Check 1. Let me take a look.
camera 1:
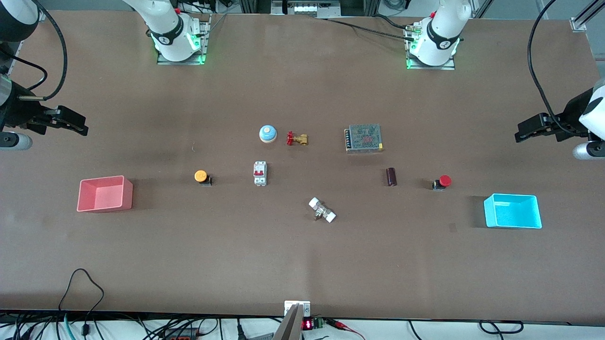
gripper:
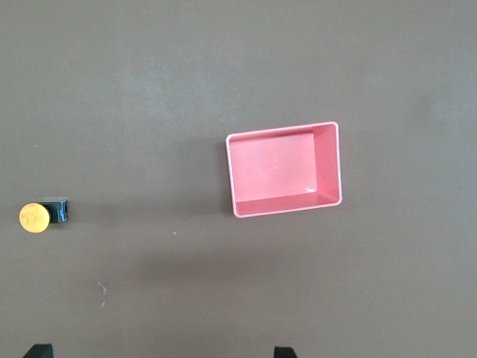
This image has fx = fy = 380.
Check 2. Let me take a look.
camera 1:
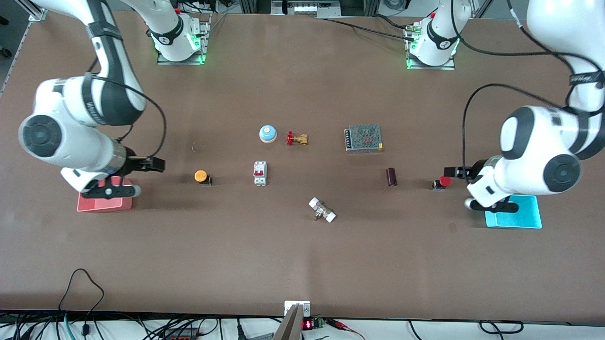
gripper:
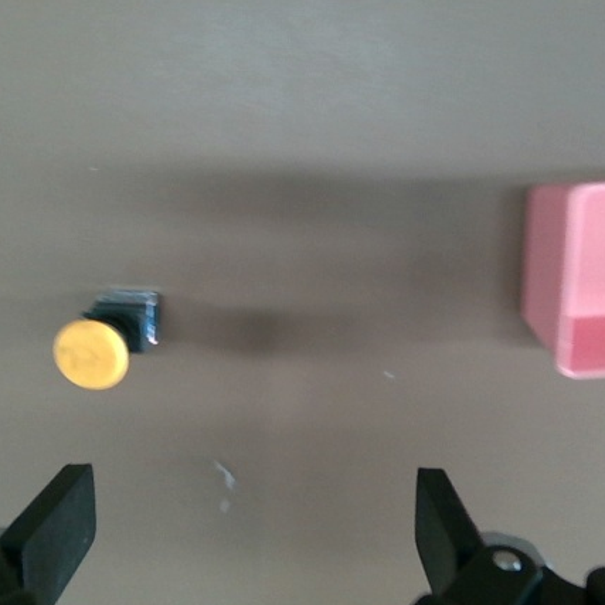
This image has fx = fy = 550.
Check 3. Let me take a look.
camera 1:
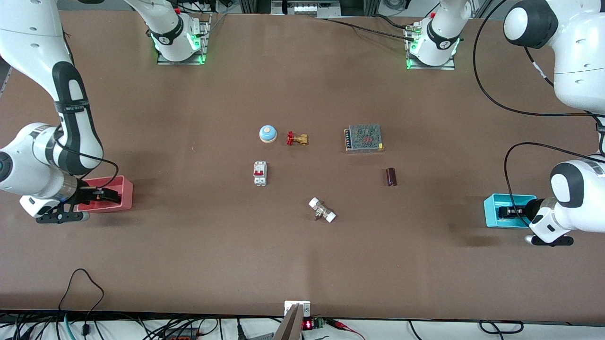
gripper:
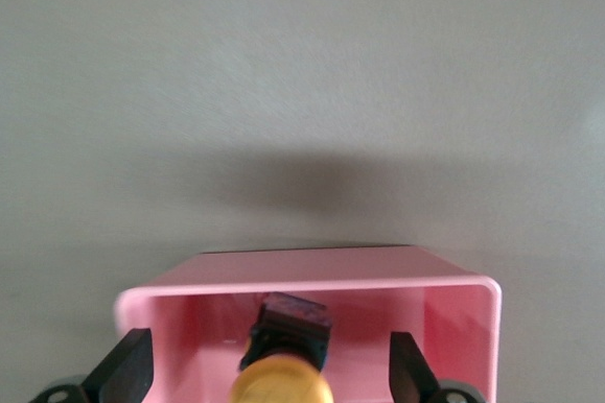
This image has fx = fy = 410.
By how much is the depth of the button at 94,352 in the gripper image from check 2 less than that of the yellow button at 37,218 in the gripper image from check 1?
18.9 cm.
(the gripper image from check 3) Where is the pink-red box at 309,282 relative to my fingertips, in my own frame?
Right: 1.4 cm, up: 2.6 cm, back: 0.3 cm.
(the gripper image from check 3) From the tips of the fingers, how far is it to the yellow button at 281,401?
2.4 cm.
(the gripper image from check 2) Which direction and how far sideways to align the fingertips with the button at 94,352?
Left: 9.6 cm.
